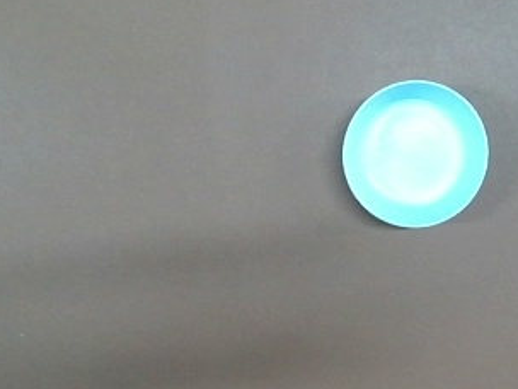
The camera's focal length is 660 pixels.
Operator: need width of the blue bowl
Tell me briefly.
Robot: It measures about 12.4 cm.
